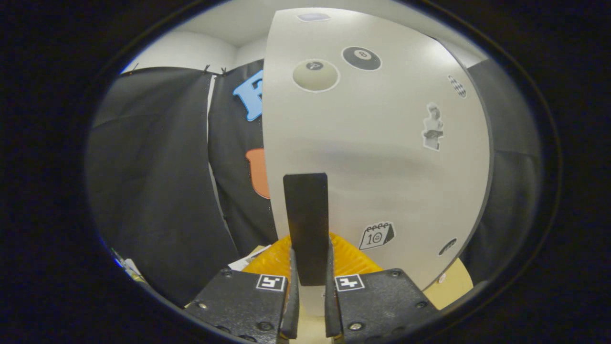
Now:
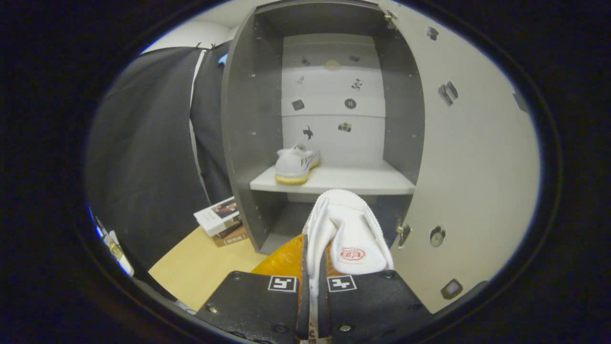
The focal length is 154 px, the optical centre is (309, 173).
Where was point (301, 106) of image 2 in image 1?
hidden
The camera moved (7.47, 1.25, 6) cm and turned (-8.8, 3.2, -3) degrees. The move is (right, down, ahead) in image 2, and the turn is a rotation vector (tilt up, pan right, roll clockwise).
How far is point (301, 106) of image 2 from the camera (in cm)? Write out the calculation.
In image 1: hidden, so can't triangulate
Depth ≈ 47.0 cm
